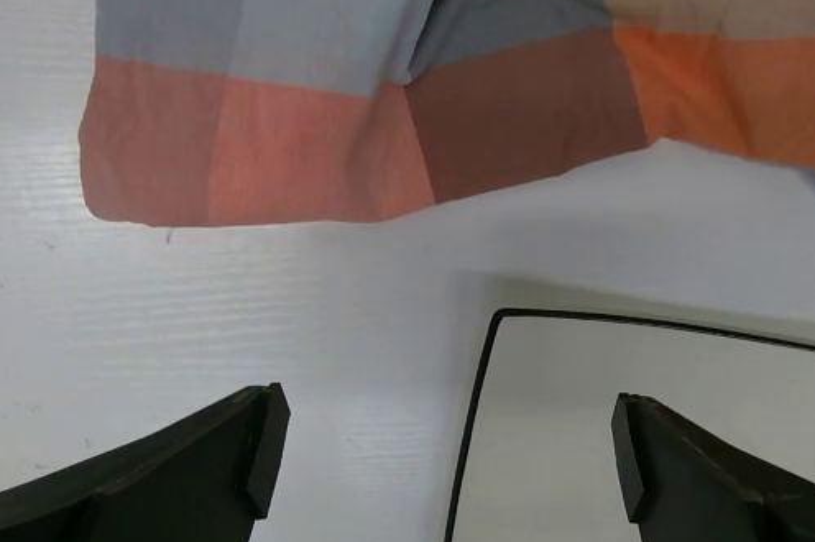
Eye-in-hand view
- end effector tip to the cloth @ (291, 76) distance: 17 cm
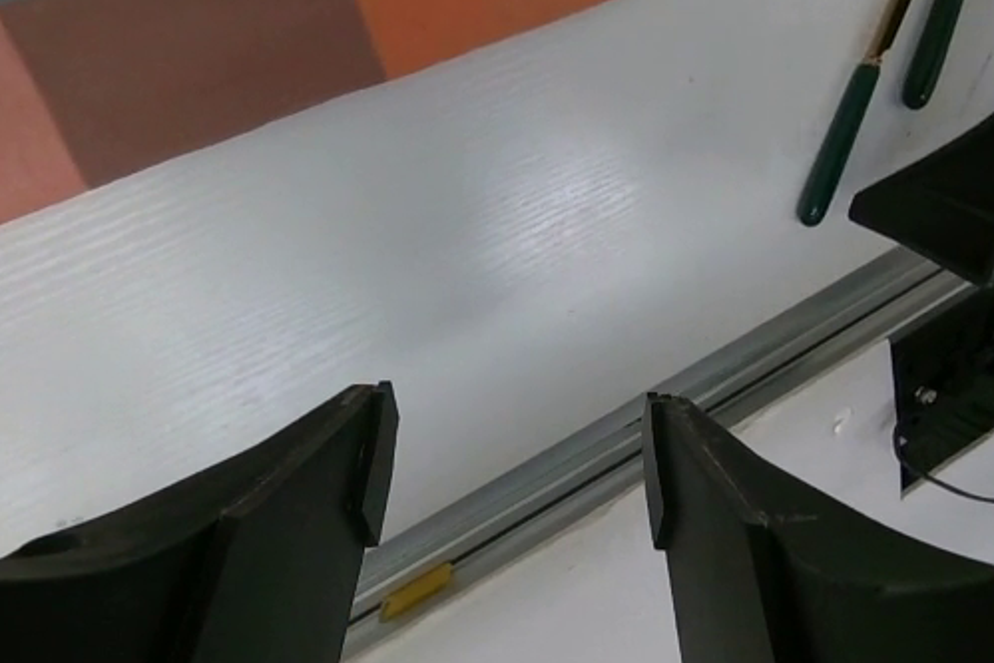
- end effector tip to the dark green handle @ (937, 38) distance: 35 cm
